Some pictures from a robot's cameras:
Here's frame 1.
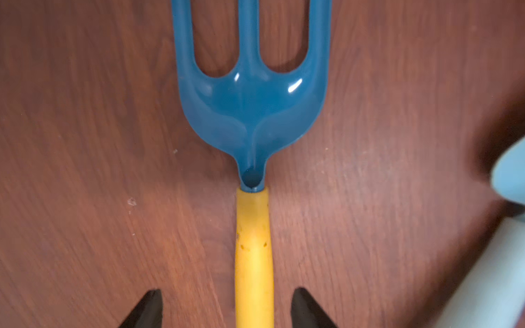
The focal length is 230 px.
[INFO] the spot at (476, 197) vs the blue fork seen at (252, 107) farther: spot at (476, 197)
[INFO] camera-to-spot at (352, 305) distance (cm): 16.8
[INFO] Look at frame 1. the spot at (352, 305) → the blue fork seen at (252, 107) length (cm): 14.2
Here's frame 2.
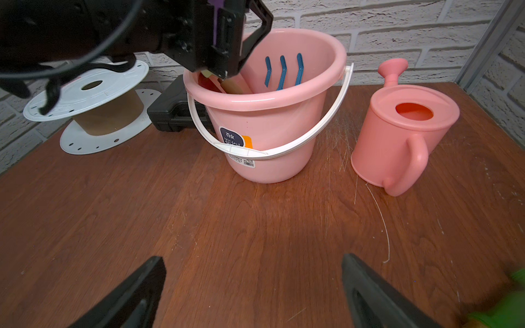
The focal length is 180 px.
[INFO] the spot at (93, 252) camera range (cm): 30.2
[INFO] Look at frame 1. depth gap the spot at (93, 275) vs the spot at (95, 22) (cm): 5.4
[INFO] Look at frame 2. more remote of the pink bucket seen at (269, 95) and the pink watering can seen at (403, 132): pink watering can
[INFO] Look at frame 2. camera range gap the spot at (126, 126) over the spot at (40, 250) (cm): 20.2
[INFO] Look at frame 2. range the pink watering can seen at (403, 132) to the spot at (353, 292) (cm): 21.1
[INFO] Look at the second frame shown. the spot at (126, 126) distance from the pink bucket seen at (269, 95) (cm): 51.1
